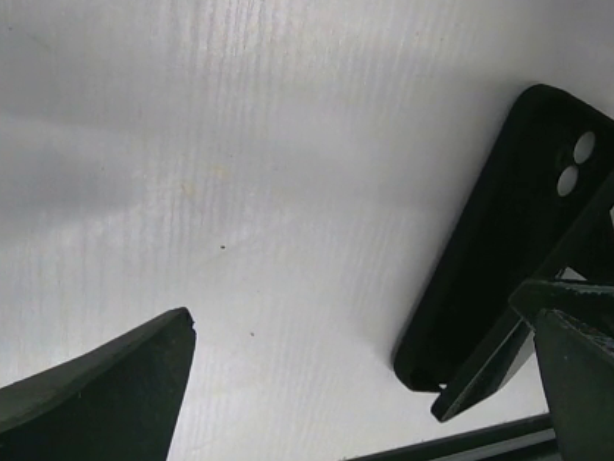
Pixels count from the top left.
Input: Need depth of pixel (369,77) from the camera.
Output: roughly 19.9 centimeters
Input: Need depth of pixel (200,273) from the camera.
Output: roughly 20.3 centimeters
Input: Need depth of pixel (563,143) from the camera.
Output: roughly 24.4 centimeters
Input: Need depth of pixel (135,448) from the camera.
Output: roughly 11.6 centimeters
